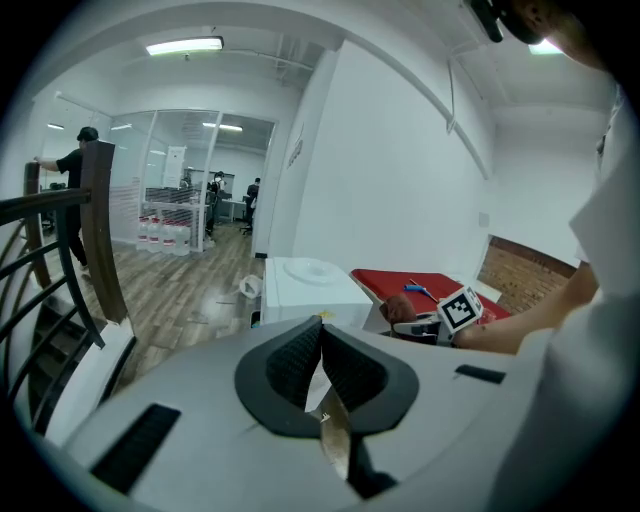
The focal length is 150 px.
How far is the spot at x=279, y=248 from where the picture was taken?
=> ~1162 millimetres
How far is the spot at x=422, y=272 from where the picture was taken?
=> ~1184 millimetres
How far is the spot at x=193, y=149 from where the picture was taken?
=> ~1687 millimetres
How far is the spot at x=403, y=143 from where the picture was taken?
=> ~737 millimetres
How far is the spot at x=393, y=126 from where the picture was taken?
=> ~680 millimetres
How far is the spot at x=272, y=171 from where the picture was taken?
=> ~2160 millimetres
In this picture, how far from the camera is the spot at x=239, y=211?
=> ~4698 millimetres
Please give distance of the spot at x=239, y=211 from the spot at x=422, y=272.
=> ~5303 millimetres
